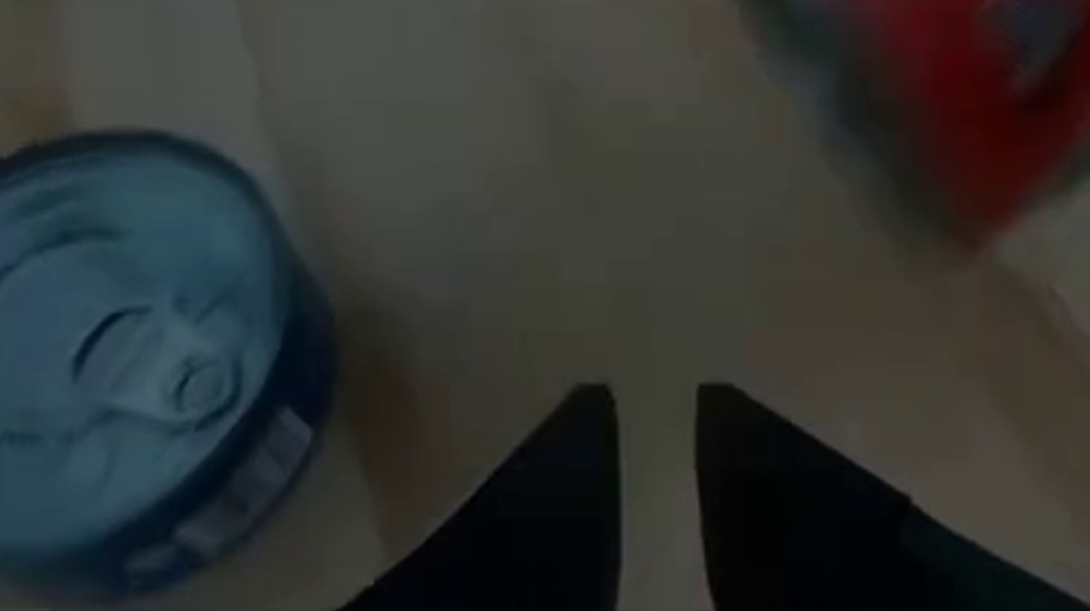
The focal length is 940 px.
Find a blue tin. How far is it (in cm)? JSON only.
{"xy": [65, 348], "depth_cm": 16.6}
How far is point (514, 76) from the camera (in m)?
0.231
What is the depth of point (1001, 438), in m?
0.175
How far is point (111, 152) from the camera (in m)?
0.185
